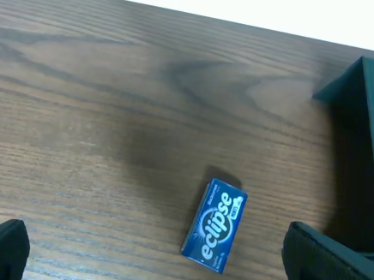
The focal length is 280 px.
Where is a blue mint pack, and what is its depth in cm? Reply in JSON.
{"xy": [216, 226], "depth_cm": 25.4}
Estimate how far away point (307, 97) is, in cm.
34.1
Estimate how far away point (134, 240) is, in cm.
26.4
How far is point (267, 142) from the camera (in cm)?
31.4
